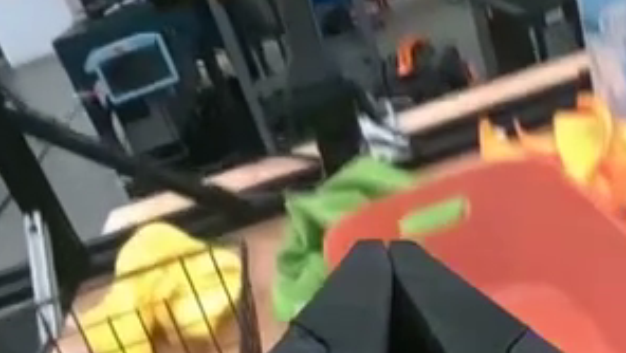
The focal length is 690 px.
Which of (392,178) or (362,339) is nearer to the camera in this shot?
(362,339)

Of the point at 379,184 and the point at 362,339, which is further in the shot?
the point at 379,184

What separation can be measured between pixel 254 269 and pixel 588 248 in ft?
1.23

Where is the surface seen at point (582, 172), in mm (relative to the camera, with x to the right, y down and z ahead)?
(245, -4, 619)

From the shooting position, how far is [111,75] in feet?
8.65

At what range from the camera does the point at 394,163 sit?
0.80 metres

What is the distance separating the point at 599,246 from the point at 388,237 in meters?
0.16

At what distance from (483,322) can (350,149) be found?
2.430ft

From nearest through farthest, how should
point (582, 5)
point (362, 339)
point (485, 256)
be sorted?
point (362, 339)
point (485, 256)
point (582, 5)

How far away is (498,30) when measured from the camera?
2.36 meters

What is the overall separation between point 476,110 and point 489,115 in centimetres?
1.9

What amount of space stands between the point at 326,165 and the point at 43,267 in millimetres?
344

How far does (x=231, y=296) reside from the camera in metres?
0.65

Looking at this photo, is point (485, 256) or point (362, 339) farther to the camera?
point (485, 256)

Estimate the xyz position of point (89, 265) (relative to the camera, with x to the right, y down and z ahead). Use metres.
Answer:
(-0.271, 0.107, 0.848)

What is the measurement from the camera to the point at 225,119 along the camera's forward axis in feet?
9.72

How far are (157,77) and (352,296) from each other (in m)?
2.69

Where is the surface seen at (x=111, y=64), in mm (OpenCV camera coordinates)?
(-767, -428, 2613)

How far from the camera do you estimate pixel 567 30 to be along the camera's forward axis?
2.21m

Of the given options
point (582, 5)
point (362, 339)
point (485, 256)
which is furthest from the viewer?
point (582, 5)

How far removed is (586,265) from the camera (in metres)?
0.48

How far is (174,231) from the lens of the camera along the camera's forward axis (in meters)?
0.71

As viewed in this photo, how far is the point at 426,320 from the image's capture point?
0.265 feet
